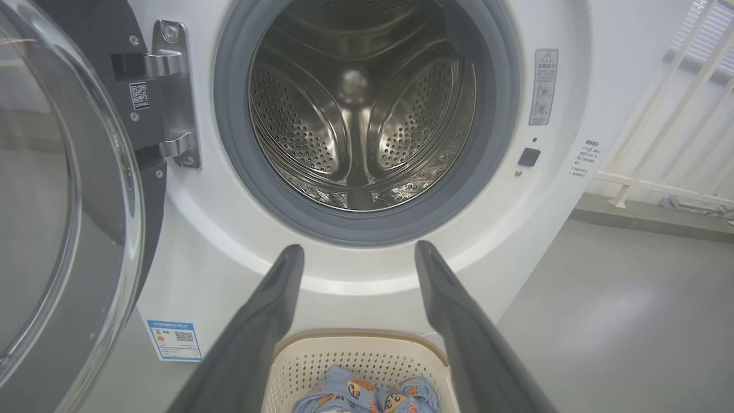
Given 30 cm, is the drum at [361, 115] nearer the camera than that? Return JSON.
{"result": false}
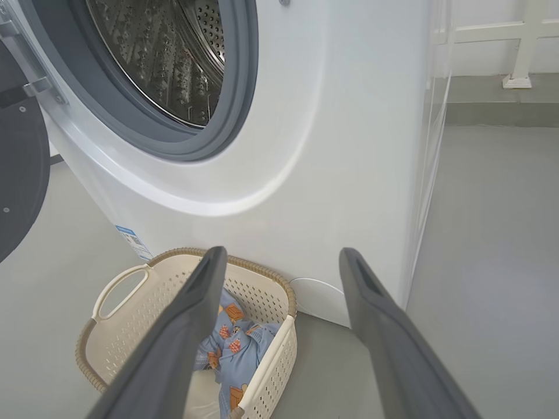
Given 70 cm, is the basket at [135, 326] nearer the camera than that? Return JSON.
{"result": true}
